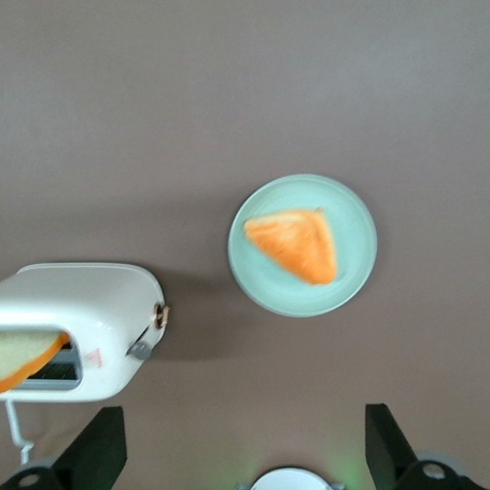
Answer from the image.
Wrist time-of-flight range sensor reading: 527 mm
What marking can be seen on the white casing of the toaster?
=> There is a small, faint reddish marking near the end of the slot.
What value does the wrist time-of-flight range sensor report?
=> 527 mm
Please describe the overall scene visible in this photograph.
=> The photo looks down on a plain greyish-brown surface with a pale turquoise plate holding a triangular, orange-brown piece that looks like bread. To the left is a white toaster with a slice of bread in its slot. Two dark gripper fingers and part of a round white object are visible along the bottom edge.
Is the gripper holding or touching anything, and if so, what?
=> No, the gripper does not appear to be holding or touching anything.
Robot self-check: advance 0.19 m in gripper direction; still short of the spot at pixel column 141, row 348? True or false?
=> true
